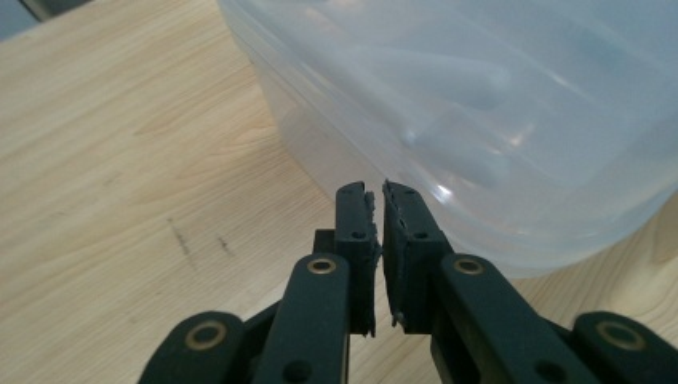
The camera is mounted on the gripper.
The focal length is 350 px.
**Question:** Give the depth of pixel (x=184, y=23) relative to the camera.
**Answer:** 31 cm

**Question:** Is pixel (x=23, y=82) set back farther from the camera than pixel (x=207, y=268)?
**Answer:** yes

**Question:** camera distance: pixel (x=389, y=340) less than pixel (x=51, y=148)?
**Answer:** yes

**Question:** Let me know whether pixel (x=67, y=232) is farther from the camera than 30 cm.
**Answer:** no

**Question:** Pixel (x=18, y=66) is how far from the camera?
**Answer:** 30 cm

